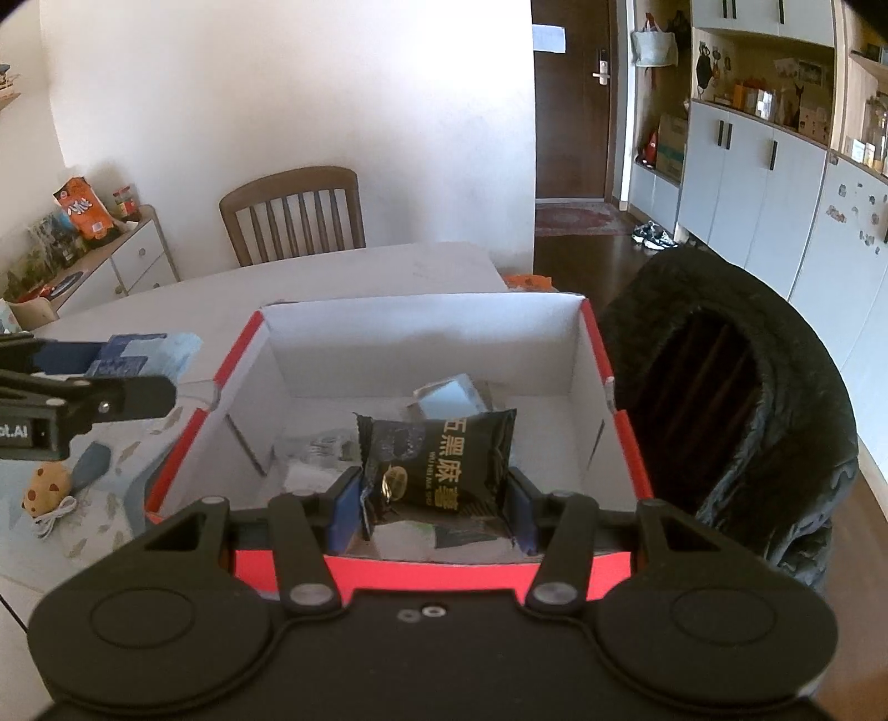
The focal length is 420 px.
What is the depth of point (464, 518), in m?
0.124
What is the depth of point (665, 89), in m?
1.912
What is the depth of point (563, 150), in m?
2.548
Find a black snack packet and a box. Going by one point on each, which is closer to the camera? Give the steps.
Black snack packet: at (427, 469), depth ≈ 12.9 cm
Box: at (673, 128), depth ≈ 183.7 cm
Comparison: 12.9 < 183.7
Answer: black snack packet
